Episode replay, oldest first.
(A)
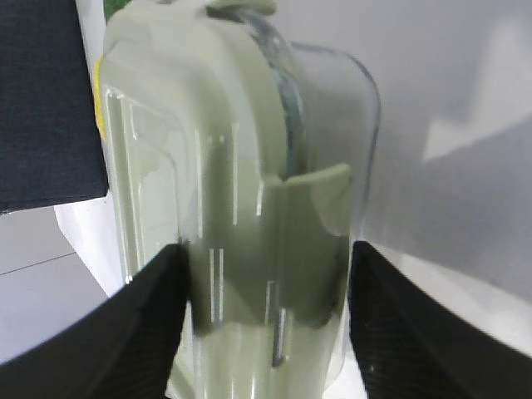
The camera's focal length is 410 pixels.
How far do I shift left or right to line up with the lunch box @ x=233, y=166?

7mm to the left

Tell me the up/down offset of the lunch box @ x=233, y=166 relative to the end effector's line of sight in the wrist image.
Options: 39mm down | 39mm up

39mm up

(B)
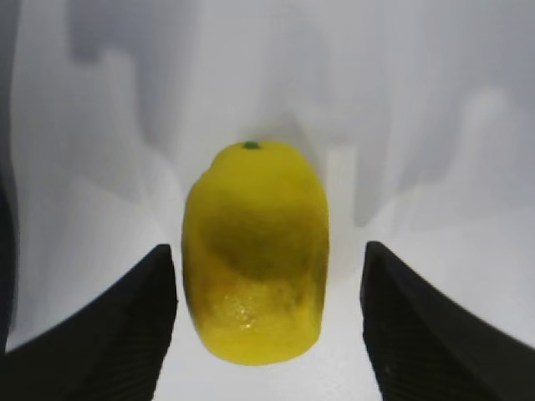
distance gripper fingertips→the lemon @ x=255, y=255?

10mm

